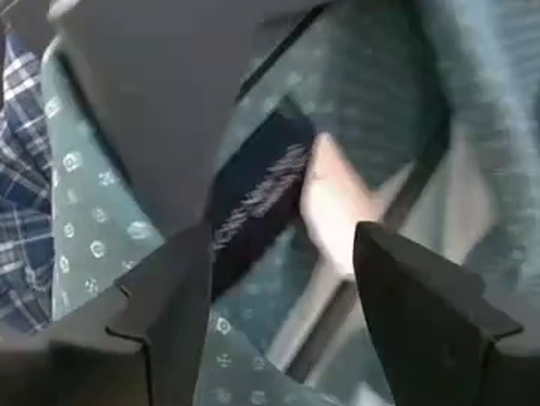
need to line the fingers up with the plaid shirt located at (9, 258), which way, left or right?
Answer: left
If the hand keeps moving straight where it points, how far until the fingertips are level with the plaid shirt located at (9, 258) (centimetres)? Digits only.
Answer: 18.3
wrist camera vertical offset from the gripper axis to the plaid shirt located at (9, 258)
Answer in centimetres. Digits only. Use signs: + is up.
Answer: -11.4
